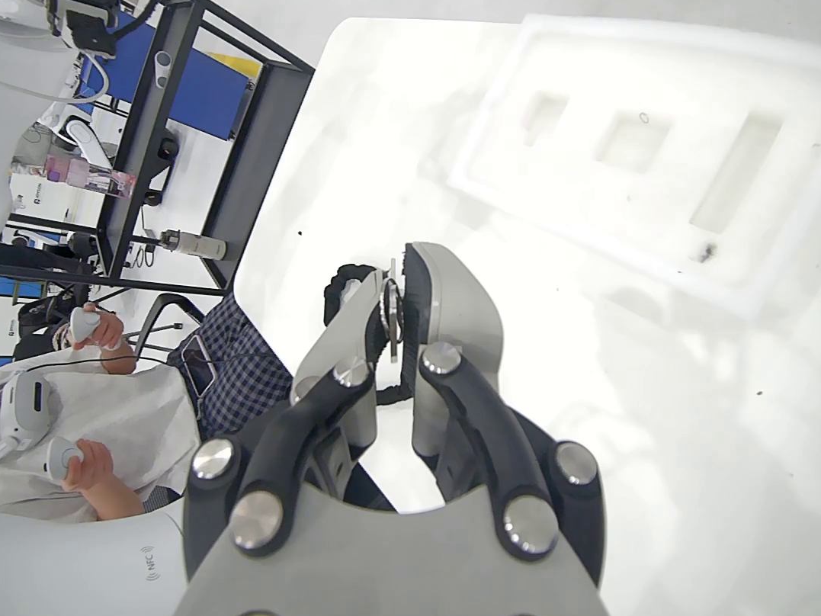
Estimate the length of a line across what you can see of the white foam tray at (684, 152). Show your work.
Actual span: about 20.4 cm
Edges: (609, 256), (711, 27)
Apparent span = sqrt((711 - 609)^2 + (256 - 27)^2) = 251 px
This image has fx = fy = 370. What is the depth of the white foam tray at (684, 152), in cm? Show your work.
Depth = focal length * actual span / apparent span = 370 * 20.4 / 251 = 30.1 cm
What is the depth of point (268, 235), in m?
0.717
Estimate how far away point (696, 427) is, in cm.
28.2
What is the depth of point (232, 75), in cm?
200.4
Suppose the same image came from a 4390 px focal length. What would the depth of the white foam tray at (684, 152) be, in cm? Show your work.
Depth = focal length * actual span / apparent span = 4390 * 20.4 / 251 = 356.8 cm
